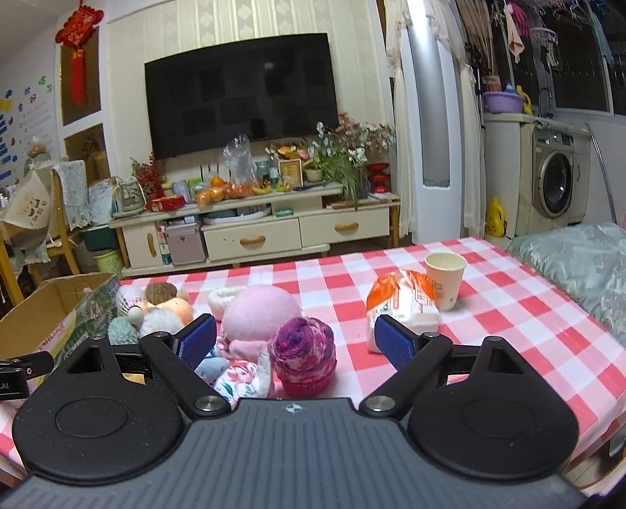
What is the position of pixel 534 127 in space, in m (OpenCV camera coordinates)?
(1.197, -0.770, 1.129)

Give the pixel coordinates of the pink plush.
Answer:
(260, 317)

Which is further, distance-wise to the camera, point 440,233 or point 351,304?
point 440,233

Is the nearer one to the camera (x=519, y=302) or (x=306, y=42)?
(x=519, y=302)

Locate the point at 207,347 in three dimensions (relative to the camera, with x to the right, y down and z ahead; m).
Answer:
(-0.048, 0.035, 0.123)

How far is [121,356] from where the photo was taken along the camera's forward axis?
8.2 centimetres

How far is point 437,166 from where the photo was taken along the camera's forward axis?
1394 millimetres

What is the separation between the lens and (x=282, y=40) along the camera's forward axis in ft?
4.449

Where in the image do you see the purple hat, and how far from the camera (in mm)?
(305, 354), 244 mm

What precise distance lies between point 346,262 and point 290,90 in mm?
1371

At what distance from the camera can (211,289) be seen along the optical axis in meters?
0.550

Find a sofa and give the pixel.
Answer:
[578,266]

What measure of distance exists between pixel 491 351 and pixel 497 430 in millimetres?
41

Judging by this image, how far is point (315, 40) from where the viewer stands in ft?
4.515

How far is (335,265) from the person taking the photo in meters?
0.585

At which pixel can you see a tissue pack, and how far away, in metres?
[402,309], 0.318 metres

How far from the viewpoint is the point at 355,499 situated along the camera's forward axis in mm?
36

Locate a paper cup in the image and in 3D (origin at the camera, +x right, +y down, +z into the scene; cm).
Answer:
(445, 280), at (17.5, 1.6, 36.7)

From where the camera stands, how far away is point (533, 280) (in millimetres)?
427

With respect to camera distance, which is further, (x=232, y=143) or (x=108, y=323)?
(x=232, y=143)

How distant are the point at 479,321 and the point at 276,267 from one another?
1.321 ft

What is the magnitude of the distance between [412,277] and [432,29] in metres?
1.511
